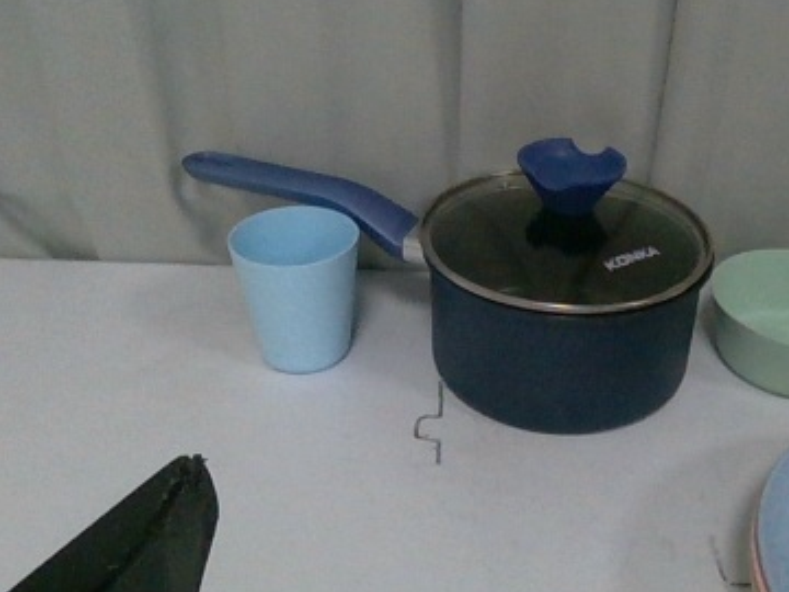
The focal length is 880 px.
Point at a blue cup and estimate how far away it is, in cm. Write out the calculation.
Pixel: (305, 301)
Opposite edges: (293, 207), (293, 371)
Apparent size = 371 − 207 = 164 px
Real size ≈ 10.2 cm
Depth = focal length × real size ÷ apparent size = 880 × 10.2 ÷ 164 = 54.7 cm
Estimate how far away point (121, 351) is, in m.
0.56
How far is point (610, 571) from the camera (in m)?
0.41
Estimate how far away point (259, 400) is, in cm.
52.2
